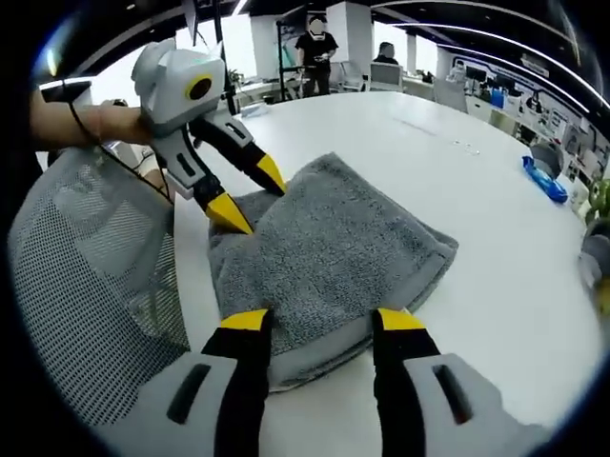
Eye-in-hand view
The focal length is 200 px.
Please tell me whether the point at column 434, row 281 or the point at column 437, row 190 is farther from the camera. The point at column 437, row 190.
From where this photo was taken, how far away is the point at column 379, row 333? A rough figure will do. Approximately 84 mm.
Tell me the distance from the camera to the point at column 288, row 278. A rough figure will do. 132 mm or so.
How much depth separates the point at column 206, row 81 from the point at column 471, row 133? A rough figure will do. The point at column 471, row 133 is 331 mm farther back.
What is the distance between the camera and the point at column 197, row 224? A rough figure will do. I'd say 221 mm.
